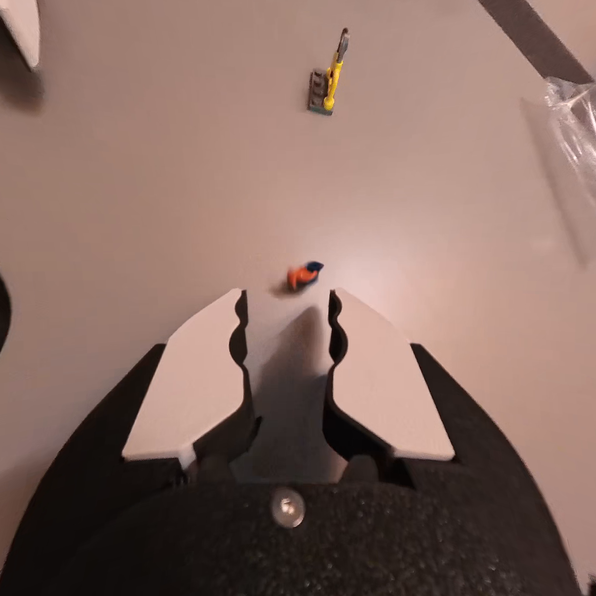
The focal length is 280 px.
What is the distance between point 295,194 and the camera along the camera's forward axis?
0.175m

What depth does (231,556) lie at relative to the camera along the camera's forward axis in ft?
0.137

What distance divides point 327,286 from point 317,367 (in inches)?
1.85

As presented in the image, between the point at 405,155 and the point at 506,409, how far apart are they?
0.173 metres

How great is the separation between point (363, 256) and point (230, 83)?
0.462 feet

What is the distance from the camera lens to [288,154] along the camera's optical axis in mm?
181

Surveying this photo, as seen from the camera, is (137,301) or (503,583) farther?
(137,301)

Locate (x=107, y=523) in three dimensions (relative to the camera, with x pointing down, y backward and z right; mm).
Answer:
(41, -48, -34)

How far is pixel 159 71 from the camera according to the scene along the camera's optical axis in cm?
17.8

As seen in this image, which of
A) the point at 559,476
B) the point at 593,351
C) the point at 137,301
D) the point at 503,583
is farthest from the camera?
the point at 593,351

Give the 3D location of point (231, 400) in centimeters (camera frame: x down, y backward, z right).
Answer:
(2.7, -7.2, -1.8)

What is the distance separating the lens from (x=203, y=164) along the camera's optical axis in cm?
16.8

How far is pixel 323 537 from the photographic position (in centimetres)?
4.4

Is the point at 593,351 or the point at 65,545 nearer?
the point at 65,545

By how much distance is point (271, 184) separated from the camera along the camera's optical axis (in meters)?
0.174

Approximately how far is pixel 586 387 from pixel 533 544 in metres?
0.194

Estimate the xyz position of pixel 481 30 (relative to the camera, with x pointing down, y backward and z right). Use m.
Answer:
(-0.217, -0.246, 0.148)

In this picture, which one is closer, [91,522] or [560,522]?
[91,522]

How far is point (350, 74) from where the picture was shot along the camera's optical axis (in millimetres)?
207

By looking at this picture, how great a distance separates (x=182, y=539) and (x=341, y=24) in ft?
0.983

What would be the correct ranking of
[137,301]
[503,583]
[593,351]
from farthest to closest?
[593,351]
[137,301]
[503,583]

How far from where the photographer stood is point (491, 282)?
187 millimetres

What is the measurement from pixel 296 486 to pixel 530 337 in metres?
0.197
